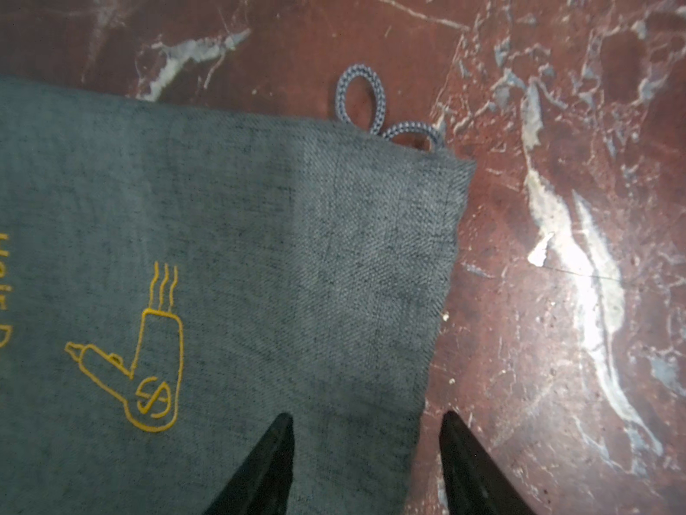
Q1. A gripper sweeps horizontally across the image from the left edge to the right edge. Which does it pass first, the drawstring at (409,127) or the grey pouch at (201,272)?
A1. the grey pouch

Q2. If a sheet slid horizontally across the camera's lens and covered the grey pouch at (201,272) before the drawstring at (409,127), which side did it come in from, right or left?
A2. left

